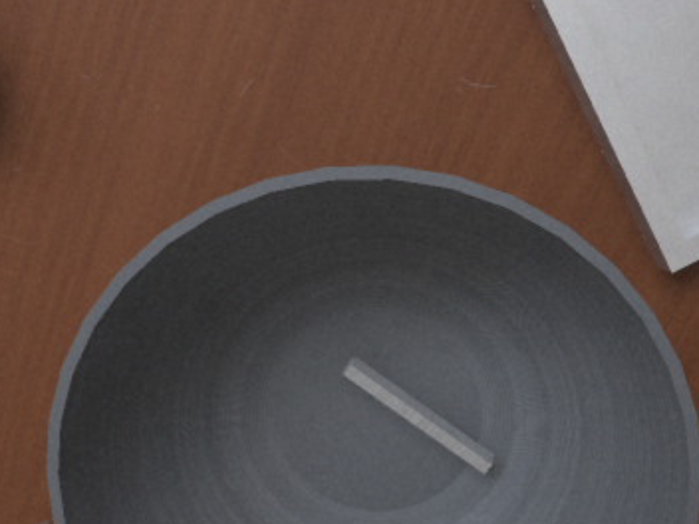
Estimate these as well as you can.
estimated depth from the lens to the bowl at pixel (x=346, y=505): 20 centimetres
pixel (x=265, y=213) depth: 15 centimetres
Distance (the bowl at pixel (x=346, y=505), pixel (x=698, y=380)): 12 centimetres
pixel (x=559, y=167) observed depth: 18 centimetres
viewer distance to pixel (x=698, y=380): 19 centimetres
